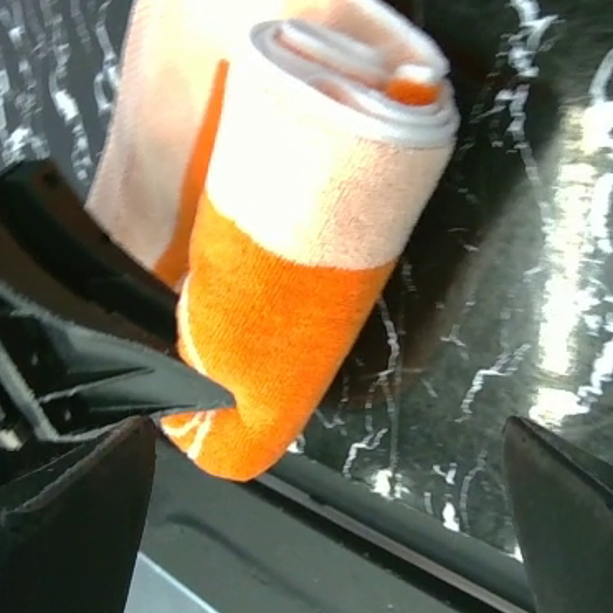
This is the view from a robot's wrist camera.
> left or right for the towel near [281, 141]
Left.
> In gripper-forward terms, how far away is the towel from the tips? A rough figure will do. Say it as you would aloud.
Nine centimetres.
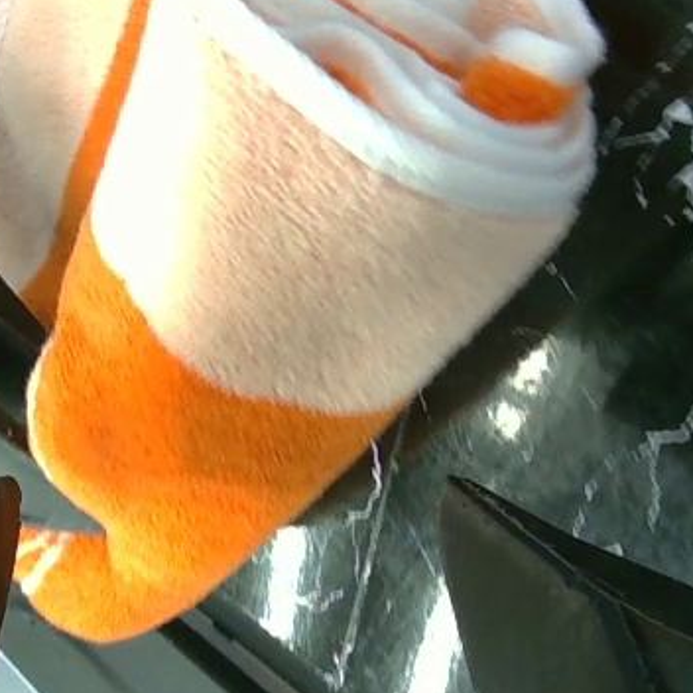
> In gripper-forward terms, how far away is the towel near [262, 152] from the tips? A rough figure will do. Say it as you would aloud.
Two centimetres.
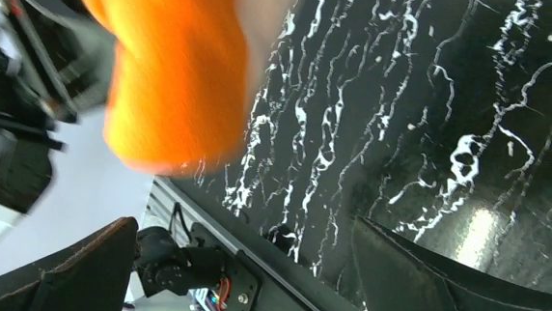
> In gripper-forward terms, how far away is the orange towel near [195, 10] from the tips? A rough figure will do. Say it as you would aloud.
Nine centimetres.
